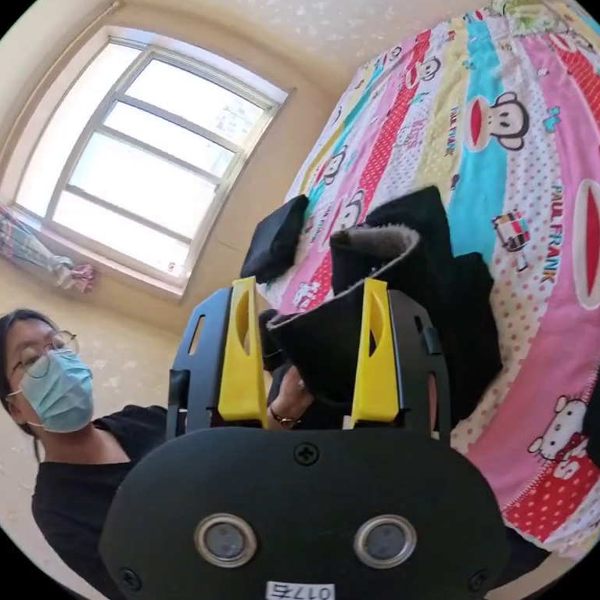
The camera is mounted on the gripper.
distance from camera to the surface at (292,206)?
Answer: Depth: 87.9 cm.
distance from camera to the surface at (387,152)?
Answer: Depth: 55.6 cm.
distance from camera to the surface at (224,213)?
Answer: Depth: 148.9 cm.
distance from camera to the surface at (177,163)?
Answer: Depth: 139.9 cm.
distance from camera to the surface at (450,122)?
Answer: Depth: 36.4 cm.
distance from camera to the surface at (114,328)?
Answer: Depth: 124.8 cm.
